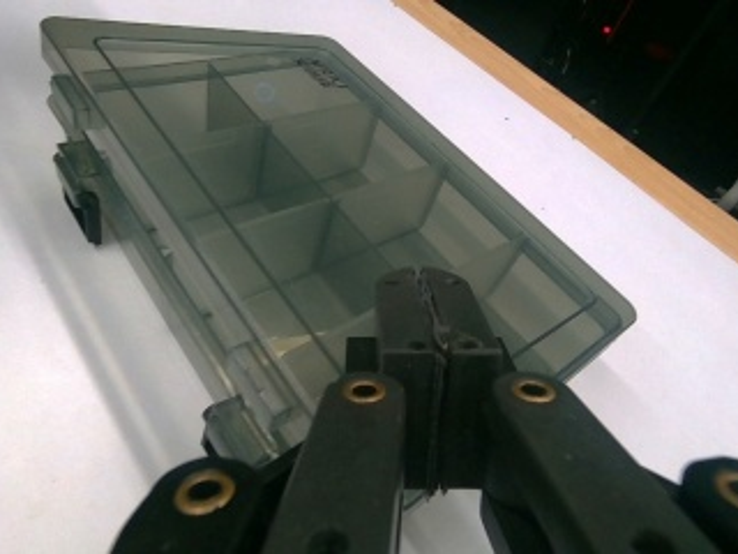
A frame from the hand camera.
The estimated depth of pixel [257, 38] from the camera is 239 mm.
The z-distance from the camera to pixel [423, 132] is 227 mm.
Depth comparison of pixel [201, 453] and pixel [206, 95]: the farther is pixel [206, 95].
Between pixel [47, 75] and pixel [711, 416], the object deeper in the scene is pixel [47, 75].
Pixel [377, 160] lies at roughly 257 mm from the camera.
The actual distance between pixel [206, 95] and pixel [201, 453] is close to 155 mm.
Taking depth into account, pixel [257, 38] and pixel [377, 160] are 81 mm apart.
